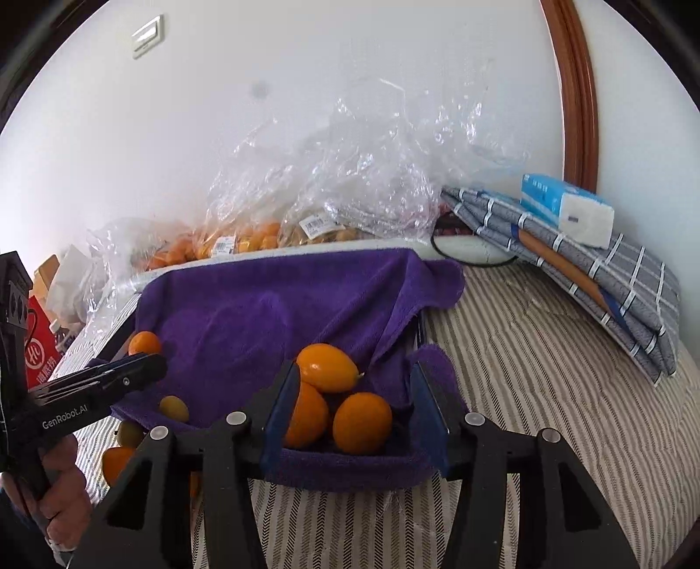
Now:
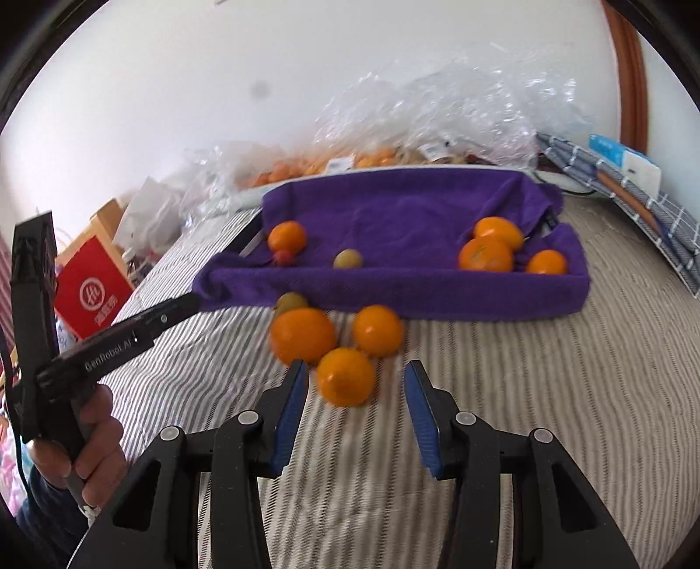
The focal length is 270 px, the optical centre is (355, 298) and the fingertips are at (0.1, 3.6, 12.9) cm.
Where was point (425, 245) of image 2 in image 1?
[256, 370]
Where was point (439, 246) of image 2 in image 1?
[268, 374]
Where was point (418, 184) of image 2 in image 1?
[283, 275]
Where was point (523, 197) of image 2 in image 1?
[400, 288]
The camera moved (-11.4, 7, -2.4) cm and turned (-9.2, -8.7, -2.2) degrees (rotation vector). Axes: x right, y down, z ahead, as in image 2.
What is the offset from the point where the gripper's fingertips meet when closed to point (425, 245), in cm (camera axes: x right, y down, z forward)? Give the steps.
Same point in image 1: (256, 370)
Lens distortion: too large to triangulate
Estimated depth ≈ 24.0 cm
Right of the camera ≈ 6.5 cm
Down from the camera ≈ -4.9 cm
Offset = (right, down, depth) − fingertips = (6.5, -4.9, 24.0) − (0.1, 3.6, 12.9) = (6.4, -8.5, 11.1) cm
If I closed now, would that point be between the fingertips? no
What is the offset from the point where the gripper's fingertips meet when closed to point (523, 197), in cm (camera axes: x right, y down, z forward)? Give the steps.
Same point in image 1: (400, 288)
Lens distortion: too large to triangulate
Estimated depth ≈ 24.4 cm
Right of the camera ≈ 18.9 cm
Down from the camera ≈ -11.3 cm
Offset = (right, down, depth) − fingertips = (18.9, -11.3, 24.4) − (0.1, 3.6, 12.9) = (18.8, -14.9, 11.5) cm
If I closed now, would that point be between the fingertips? no
